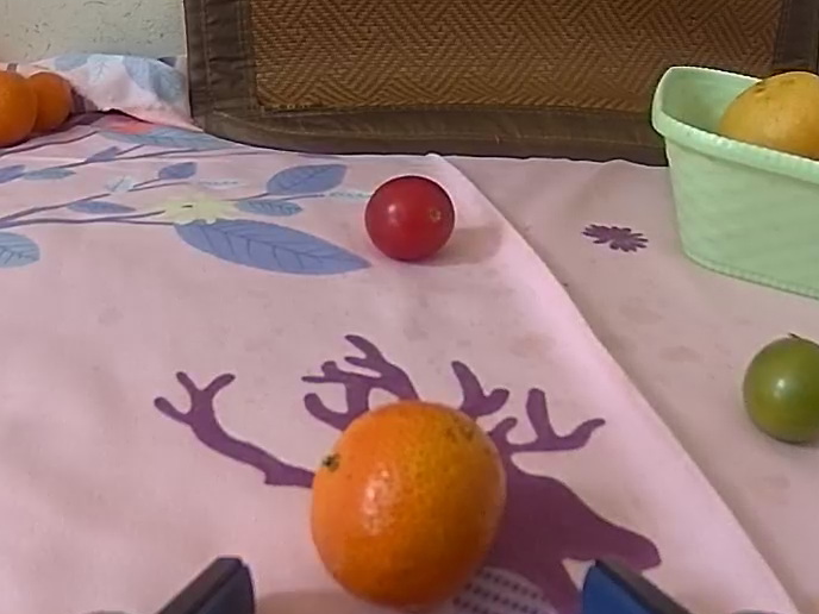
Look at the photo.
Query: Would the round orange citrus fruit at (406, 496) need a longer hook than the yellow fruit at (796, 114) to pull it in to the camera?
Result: no
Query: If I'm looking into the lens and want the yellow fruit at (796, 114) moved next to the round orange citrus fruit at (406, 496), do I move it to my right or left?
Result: right
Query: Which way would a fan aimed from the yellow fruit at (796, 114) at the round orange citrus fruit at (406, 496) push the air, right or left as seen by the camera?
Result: left
